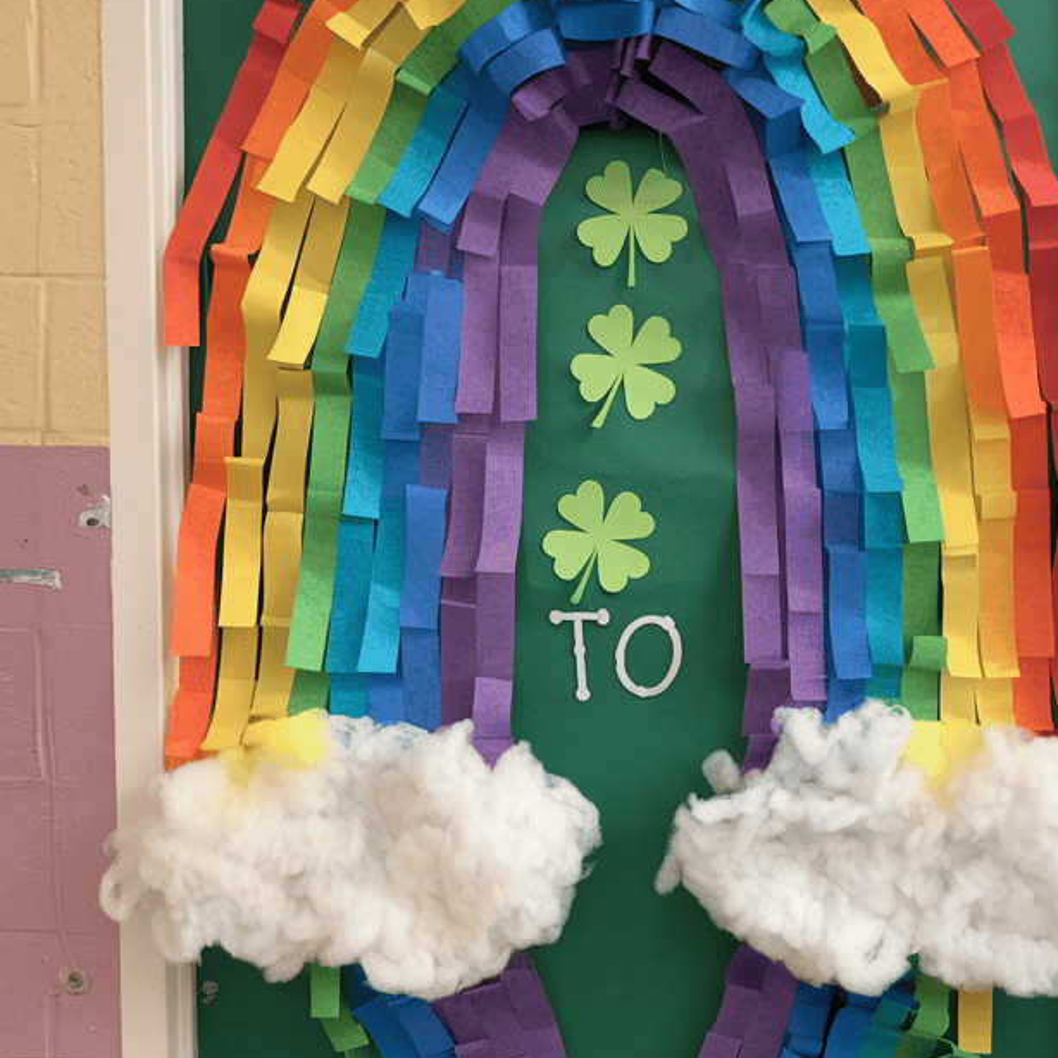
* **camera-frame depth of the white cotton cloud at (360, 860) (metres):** 1.42
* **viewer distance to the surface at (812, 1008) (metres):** 1.47
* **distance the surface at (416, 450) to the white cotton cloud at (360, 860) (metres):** 0.40
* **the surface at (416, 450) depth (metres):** 1.47
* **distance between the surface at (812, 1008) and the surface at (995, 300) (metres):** 0.71
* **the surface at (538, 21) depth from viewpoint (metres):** 1.43
